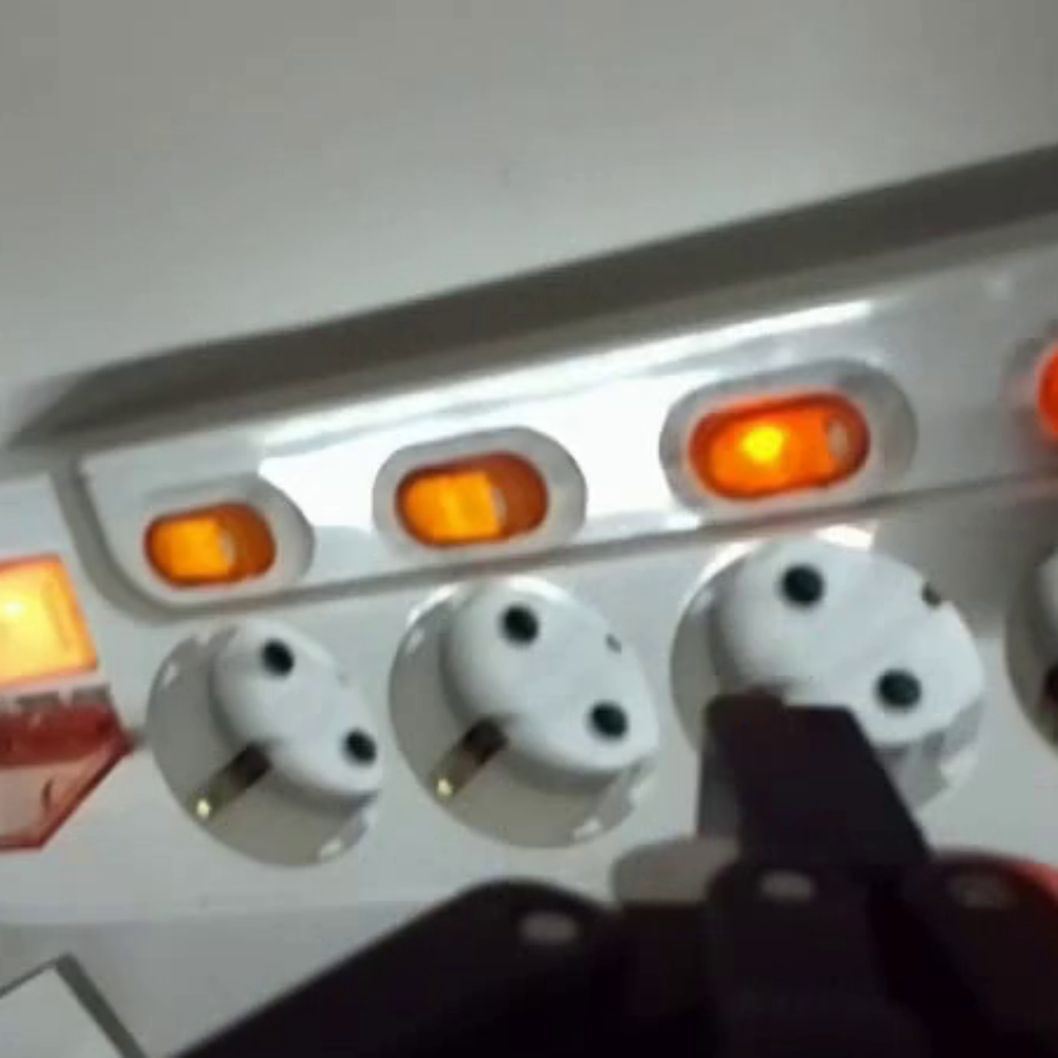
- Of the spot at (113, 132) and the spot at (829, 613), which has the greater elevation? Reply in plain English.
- The spot at (829, 613) is higher.
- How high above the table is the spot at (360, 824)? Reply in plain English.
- It's 3.3cm up.
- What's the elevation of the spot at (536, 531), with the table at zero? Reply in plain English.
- Its height is 3.4cm.
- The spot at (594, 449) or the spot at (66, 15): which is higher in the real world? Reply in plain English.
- It's the spot at (594, 449).
